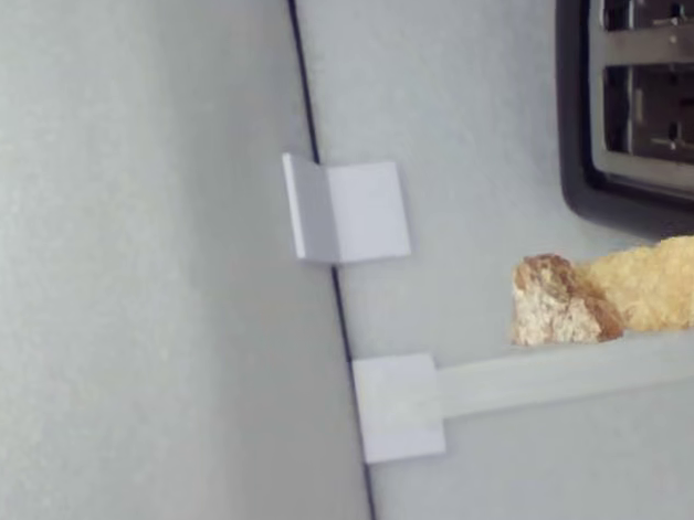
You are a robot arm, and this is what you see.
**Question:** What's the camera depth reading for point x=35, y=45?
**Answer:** roughly 45.9 centimeters

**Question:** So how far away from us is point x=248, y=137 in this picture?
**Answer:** roughly 54.6 centimeters

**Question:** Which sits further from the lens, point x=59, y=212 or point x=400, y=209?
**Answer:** point x=400, y=209

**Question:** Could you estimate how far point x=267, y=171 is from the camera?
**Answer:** roughly 55.5 centimeters

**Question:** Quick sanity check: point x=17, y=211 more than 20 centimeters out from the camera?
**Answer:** yes

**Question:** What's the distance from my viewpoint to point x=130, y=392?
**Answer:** roughly 45.6 centimeters

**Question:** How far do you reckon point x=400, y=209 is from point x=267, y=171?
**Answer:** roughly 11.0 centimeters

